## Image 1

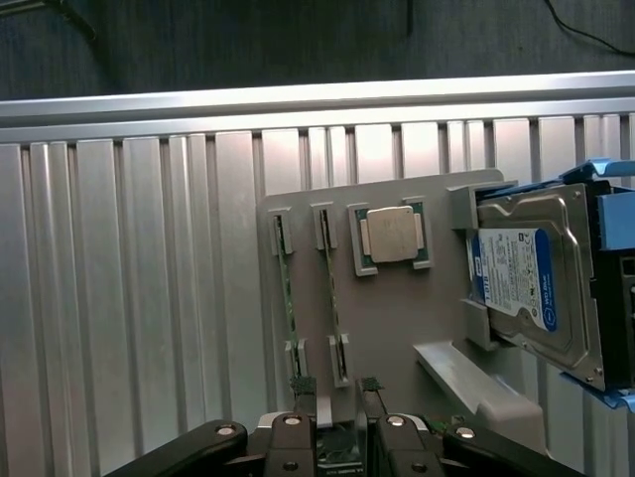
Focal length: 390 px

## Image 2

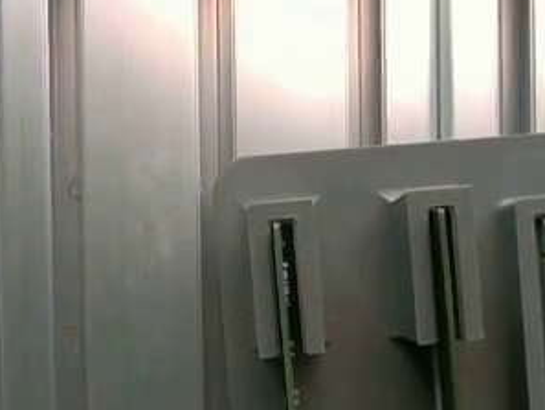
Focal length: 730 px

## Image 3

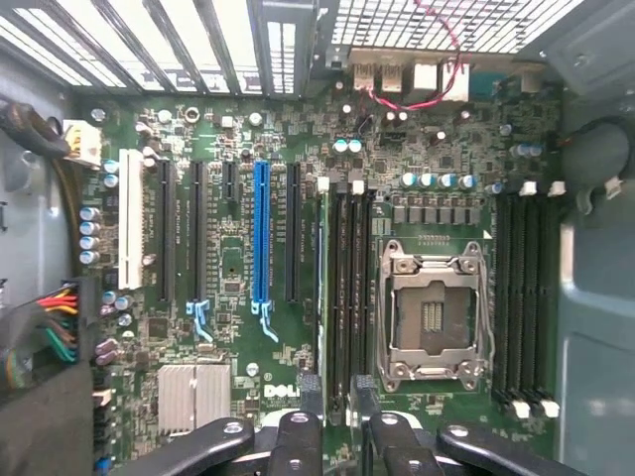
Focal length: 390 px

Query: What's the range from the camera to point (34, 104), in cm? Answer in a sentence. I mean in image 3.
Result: From where the picture was taken, point (34, 104) is about 21.5cm away.
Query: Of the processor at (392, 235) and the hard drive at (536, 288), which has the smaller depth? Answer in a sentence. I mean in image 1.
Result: Depth-wise, of the processor at (392, 235) and the hard drive at (536, 288), the nearer is the hard drive.
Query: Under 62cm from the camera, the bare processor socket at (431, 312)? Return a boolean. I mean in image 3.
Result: True
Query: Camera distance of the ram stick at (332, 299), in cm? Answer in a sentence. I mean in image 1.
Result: Looking through the camera, the ram stick at (332, 299) is about 32.4cm away.
